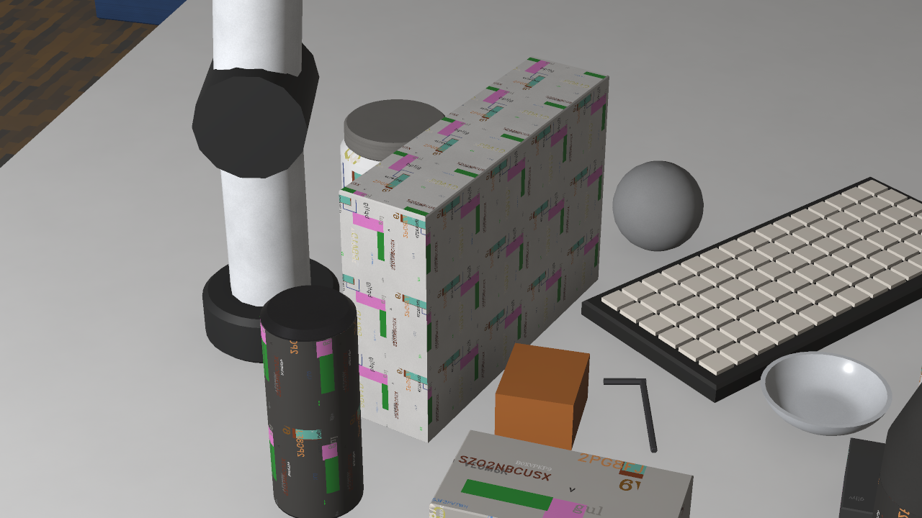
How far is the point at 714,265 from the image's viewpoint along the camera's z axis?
1.139 meters

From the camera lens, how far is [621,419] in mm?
1007

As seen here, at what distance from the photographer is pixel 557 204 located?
1.052 metres

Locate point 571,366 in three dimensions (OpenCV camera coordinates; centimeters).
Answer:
(6.9, 6.7, 99.6)

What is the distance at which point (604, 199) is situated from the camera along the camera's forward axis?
4.104 ft

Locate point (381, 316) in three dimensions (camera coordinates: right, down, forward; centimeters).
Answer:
(-4.8, 3.4, 95.6)

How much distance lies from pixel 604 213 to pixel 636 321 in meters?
0.176

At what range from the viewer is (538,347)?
101.4 cm

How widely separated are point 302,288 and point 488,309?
0.158 meters

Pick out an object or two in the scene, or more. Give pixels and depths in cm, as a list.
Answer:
- can (313, 401): 87.3 cm
- ball (658, 206): 114.1 cm

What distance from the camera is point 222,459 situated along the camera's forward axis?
97.2 cm

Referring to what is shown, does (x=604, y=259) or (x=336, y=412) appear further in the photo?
(x=604, y=259)

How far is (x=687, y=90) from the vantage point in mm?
1422

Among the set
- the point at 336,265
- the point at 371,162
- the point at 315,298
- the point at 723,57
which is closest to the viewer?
the point at 315,298

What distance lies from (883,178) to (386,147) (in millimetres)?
444

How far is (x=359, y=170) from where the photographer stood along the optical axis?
1.086m

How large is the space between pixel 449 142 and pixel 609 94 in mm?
463

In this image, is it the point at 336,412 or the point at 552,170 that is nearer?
the point at 336,412
